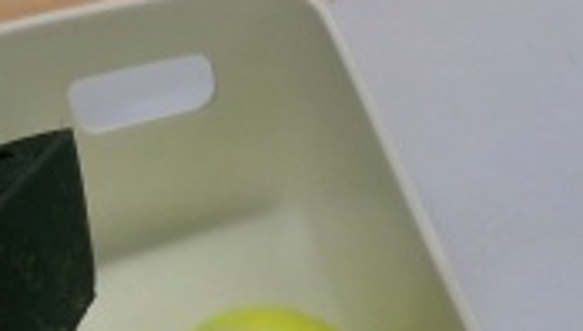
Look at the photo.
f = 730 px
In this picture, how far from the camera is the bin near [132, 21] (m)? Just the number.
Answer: 0.200
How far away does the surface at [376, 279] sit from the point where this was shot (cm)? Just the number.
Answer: 18.8
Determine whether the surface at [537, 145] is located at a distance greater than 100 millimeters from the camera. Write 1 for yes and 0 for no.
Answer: 1
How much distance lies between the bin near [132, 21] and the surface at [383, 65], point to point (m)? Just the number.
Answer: 0.140
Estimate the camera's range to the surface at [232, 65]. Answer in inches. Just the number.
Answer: 8.5
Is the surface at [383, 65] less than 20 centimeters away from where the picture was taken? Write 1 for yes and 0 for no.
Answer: 0
